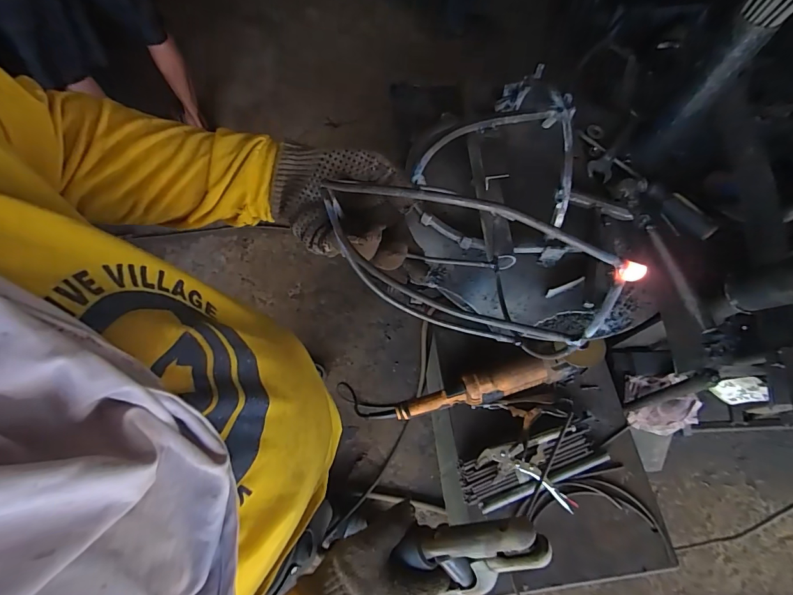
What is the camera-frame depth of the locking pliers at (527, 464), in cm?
71.5
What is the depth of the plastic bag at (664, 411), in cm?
105.1
